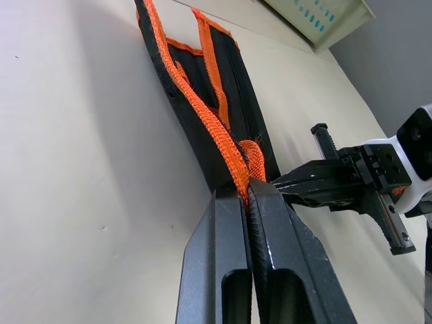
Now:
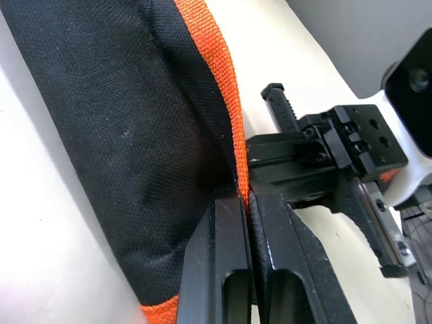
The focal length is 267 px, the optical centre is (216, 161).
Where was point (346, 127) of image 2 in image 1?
[370, 158]
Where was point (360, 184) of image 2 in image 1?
[379, 195]
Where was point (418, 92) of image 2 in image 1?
[416, 140]
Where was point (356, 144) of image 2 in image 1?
[376, 169]
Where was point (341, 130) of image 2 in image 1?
[367, 160]
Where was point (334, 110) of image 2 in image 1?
[363, 147]
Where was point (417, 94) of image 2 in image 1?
[416, 142]
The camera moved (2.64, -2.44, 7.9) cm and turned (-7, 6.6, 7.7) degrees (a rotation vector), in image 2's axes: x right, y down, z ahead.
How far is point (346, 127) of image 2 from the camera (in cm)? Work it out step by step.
Same point in image 1: (370, 158)
Lens distortion: small
With the camera's turn undone = (370, 158) rotated by (7, -6.6, -7.7) degrees = (329, 109)
Shift in y = 109 - 127 = -18 px
Pixels from centre = 109 - 161 = -52 px
Depth = (focal length × move down - pixels from centre × move ahead) / shift = (267 × (-2.44) - (-52) × 7.9) / (-18) = (-651.48 - (-410.8)) / (-18) = -240.68 / (-18) = 13.4 cm
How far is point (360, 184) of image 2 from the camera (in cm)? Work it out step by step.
Same point in image 1: (379, 195)
Lens distortion: small
With the camera's turn undone = (379, 195) rotated by (7, -6.6, -7.7) degrees = (340, 142)
Shift in y = 142 - 184 = -42 px
Pixels from centre = 142 - 161 = -19 px
Depth = (focal length × move down - pixels from centre × move ahead) / shift = (267 × (-2.44) - (-19) × 7.9) / (-42) = (-651.48 - (-150.1)) / (-42) = -501.38 / (-42) = 11.9 cm
